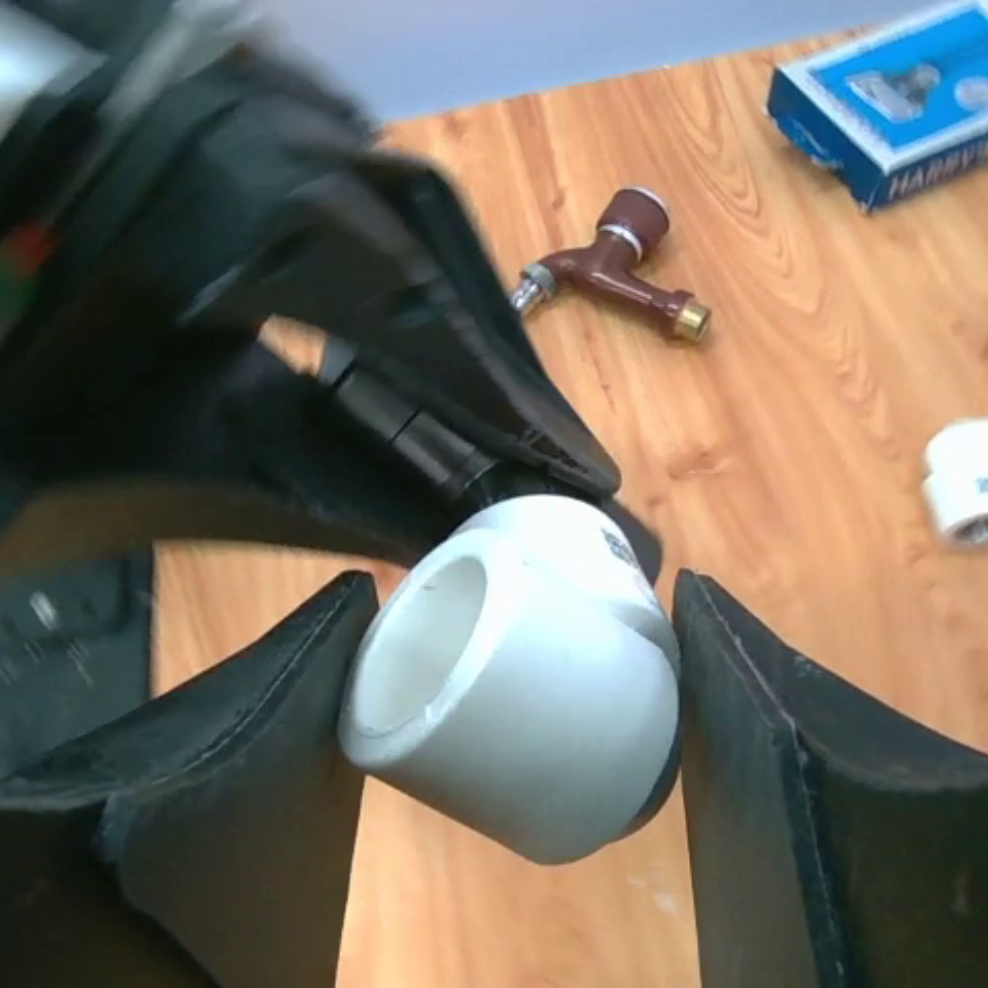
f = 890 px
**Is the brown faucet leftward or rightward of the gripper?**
Right

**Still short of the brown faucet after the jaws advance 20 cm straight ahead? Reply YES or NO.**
YES

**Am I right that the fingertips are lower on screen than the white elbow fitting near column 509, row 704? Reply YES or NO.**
NO

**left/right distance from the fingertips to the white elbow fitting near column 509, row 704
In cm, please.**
Right: 0.4 cm

